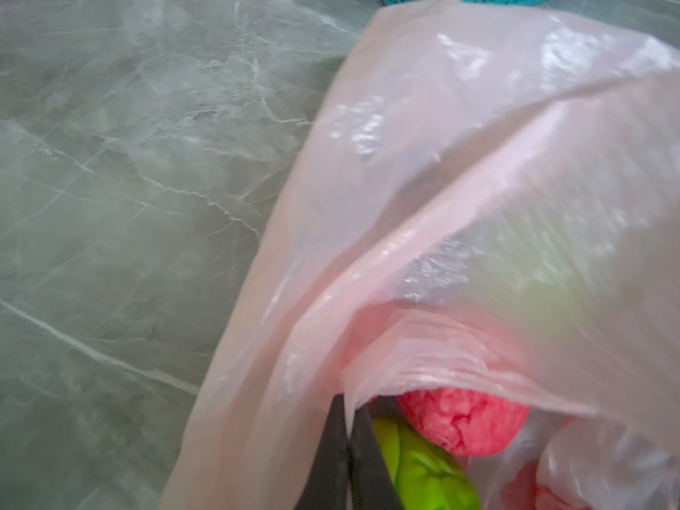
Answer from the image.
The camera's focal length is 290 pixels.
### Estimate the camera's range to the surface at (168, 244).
The camera is 200 mm from the surface at (168, 244).

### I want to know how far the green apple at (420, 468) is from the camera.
The depth is 133 mm.

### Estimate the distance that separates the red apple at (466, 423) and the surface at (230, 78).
I'd say 275 mm.

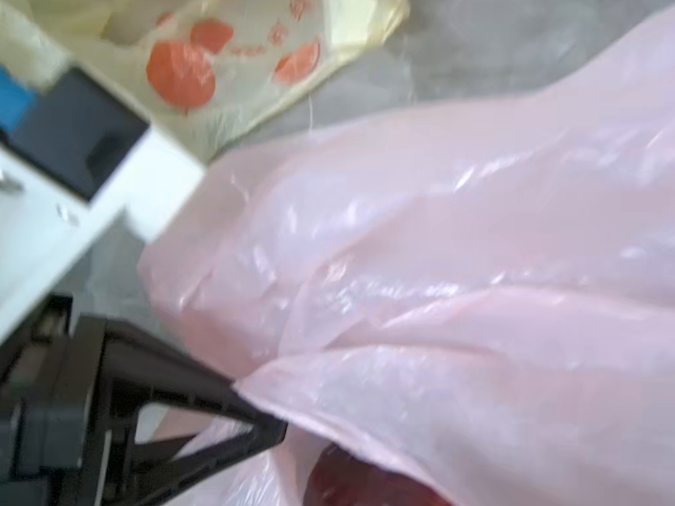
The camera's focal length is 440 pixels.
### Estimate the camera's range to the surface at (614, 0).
The camera is 385 mm from the surface at (614, 0).

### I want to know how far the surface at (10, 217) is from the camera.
The depth is 152 mm.

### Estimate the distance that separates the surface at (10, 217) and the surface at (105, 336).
I'd say 49 mm.

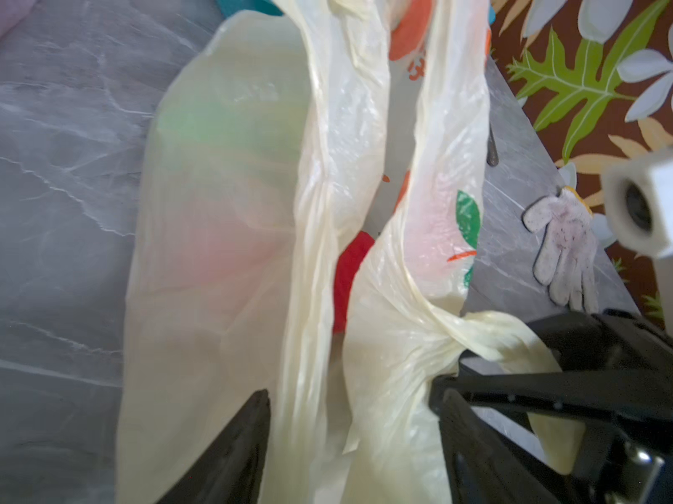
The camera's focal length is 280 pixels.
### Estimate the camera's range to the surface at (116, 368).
The camera is 189 mm from the surface at (116, 368).

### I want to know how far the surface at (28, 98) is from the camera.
The depth is 227 mm.

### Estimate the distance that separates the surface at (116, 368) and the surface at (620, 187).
I'd say 286 mm.

